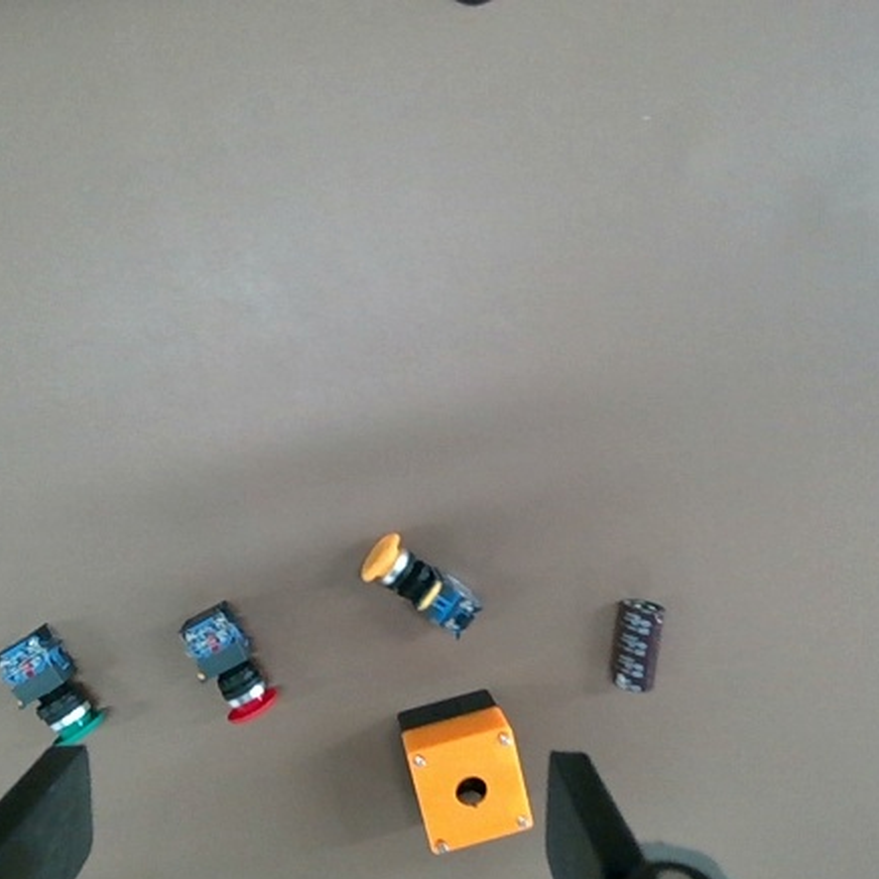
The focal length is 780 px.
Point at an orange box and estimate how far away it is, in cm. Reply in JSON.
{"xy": [460, 740], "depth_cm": 51.9}
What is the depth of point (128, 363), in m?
0.518
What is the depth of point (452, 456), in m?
0.548
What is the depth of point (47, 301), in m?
0.508
